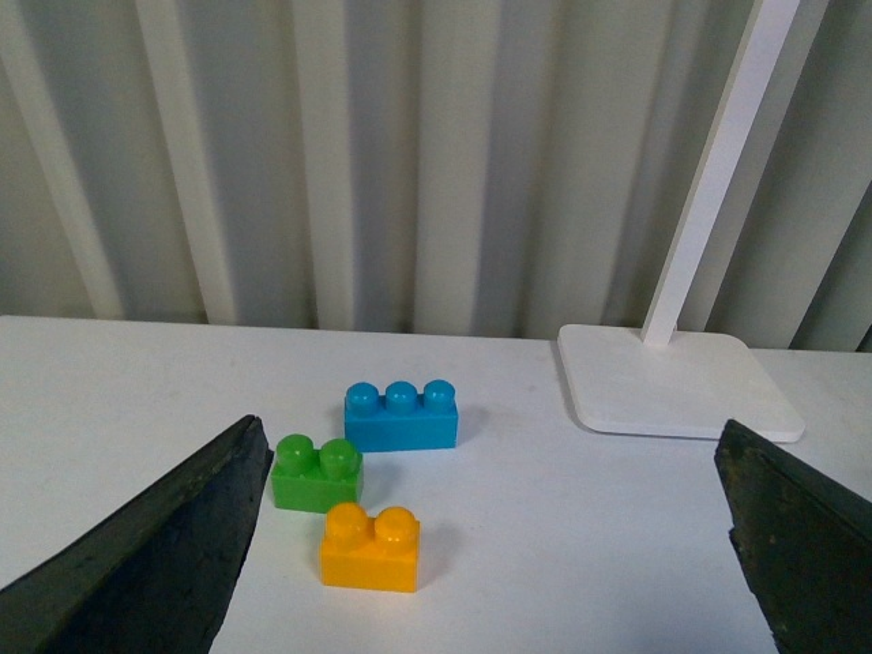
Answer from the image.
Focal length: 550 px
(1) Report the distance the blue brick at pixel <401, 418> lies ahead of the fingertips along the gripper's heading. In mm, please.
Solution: 282 millimeters.
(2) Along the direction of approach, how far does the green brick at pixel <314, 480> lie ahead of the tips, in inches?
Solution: 8.3 inches.
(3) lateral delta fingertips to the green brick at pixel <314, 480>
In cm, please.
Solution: 9.7 centimeters left.
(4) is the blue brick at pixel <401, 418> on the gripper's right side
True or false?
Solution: False.
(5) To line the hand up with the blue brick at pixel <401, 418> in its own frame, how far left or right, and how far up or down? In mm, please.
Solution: 37 millimeters left, 223 millimeters down.
